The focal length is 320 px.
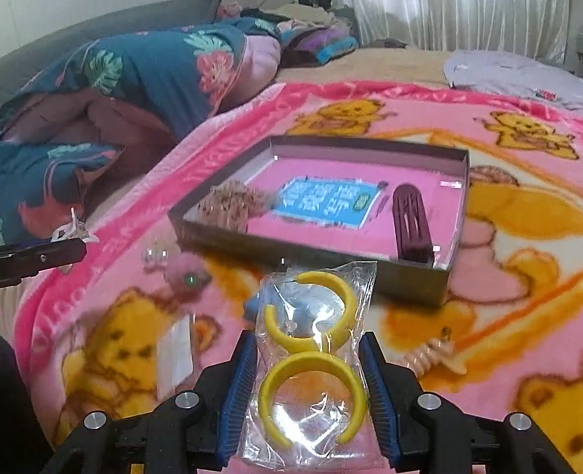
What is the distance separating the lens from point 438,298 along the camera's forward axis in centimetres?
21.7

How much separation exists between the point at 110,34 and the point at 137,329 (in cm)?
164.3

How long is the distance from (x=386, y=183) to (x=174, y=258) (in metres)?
0.257

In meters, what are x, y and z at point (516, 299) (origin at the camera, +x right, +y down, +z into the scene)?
(0.185, 0.048, 0.206)

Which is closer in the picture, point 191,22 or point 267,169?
point 267,169

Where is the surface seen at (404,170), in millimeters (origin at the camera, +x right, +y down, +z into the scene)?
(146, -88, 388)

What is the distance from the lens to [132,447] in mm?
58

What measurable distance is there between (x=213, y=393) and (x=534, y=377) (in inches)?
8.19

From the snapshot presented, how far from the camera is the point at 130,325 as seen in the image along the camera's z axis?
0.262 metres

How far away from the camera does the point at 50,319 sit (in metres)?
0.301

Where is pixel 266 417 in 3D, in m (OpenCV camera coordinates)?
(-0.009, 0.061, 0.095)

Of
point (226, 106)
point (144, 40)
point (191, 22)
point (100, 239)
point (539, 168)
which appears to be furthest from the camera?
point (191, 22)

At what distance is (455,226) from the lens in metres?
0.284

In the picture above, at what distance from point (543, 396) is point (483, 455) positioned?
0.154m

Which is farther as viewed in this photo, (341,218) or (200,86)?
(200,86)

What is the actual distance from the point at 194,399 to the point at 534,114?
778mm

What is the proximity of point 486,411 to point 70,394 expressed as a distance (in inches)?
13.64

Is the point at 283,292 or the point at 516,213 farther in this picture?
the point at 516,213

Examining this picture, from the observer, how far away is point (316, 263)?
25.7 cm

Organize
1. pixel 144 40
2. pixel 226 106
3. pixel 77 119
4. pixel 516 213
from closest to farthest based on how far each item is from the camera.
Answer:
pixel 516 213
pixel 144 40
pixel 77 119
pixel 226 106

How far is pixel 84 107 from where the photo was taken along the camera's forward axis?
58.4 cm

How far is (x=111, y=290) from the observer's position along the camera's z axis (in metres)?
0.318

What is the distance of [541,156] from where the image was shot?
1.225ft
